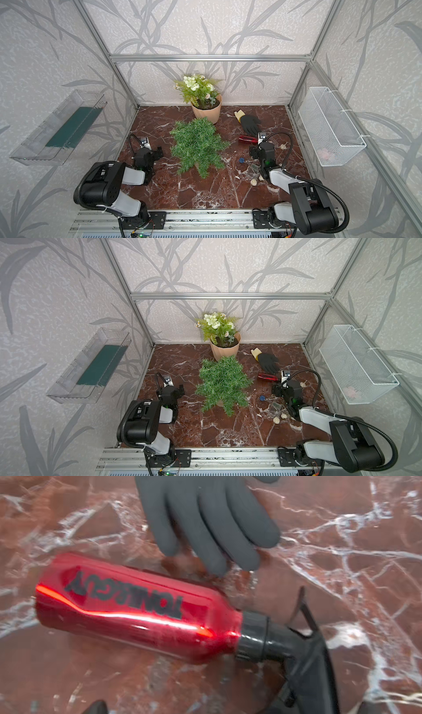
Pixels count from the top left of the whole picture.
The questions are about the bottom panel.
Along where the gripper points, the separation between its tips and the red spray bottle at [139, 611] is 6.5 centimeters.
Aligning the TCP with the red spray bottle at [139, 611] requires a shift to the left.
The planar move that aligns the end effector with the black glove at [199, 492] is 2.8 centimeters left and 2.9 centimeters up.
